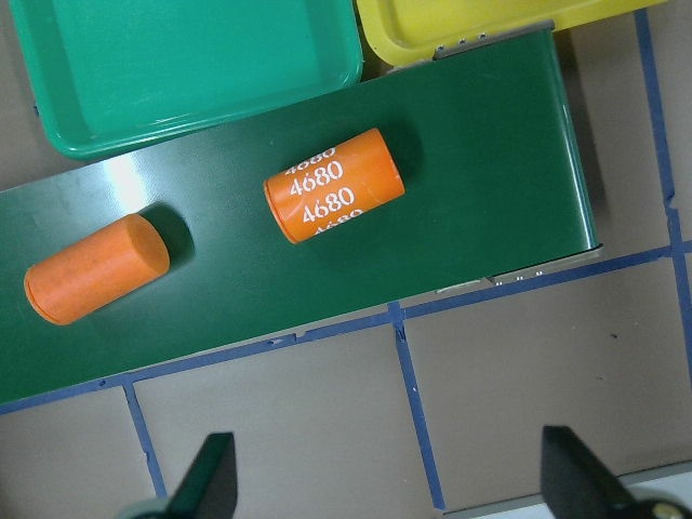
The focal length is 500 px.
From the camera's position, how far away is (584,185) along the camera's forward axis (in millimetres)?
338

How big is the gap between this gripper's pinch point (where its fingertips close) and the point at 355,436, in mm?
304

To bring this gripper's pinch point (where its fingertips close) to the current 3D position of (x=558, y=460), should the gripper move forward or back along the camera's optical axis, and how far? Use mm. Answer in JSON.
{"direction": "back", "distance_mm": 27}

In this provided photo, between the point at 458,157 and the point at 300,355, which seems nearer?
the point at 458,157

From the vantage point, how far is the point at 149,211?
0.35 metres

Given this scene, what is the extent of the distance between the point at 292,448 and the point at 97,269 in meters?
0.23

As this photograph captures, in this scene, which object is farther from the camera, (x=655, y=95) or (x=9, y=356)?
(x=655, y=95)

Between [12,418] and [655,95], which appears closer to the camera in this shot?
[655,95]

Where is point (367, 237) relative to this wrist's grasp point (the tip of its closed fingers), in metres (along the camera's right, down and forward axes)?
(0.001, -0.073, 0.186)

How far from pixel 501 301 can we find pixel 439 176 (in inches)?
5.57

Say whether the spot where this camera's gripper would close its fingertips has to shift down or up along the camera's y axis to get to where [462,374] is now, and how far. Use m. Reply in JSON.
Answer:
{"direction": "down", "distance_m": 0.042}

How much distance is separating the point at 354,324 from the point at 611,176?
0.24m

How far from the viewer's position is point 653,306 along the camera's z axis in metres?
0.42

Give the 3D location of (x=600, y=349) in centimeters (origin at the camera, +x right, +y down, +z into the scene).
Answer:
(21.5, 7.7, 42.8)

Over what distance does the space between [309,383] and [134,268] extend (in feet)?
0.61

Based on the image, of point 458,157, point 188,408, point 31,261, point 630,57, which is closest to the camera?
point 458,157

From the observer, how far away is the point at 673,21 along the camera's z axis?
385 millimetres

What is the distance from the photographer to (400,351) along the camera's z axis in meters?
0.43

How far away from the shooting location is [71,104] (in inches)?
15.85

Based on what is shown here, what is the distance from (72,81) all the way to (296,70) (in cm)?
18.2

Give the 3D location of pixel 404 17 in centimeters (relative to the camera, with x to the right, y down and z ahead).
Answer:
(4.4, -18.8, 39.0)

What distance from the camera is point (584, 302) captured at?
422 millimetres

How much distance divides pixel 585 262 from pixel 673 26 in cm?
19.3

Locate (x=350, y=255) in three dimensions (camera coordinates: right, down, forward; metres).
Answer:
(0.002, -0.003, 0.348)

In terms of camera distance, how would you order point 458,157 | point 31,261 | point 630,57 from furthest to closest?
point 630,57, point 31,261, point 458,157

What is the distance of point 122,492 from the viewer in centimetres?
46.3

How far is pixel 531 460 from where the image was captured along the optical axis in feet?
1.46
